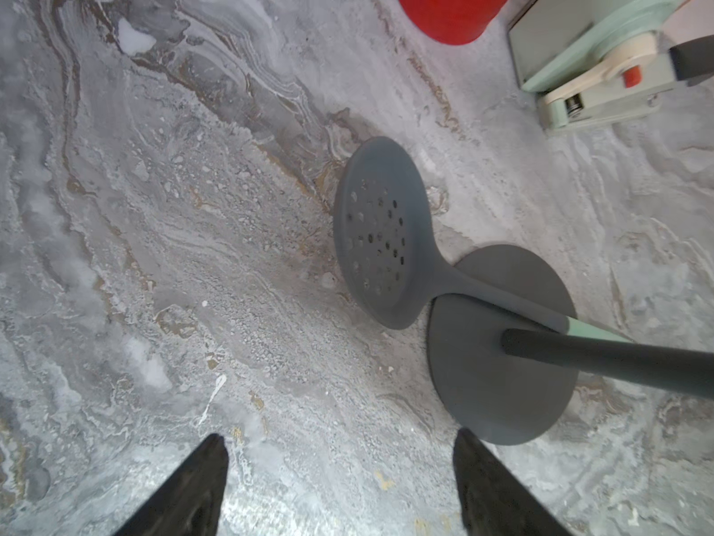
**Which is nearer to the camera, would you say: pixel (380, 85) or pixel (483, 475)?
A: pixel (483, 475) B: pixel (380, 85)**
A

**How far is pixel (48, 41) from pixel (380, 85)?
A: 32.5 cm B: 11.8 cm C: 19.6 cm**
C

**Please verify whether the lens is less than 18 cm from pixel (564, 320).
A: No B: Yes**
A

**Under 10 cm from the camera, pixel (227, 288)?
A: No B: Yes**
A

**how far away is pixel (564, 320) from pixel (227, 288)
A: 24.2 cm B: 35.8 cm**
A

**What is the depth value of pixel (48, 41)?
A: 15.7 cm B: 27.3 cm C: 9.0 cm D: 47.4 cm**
A

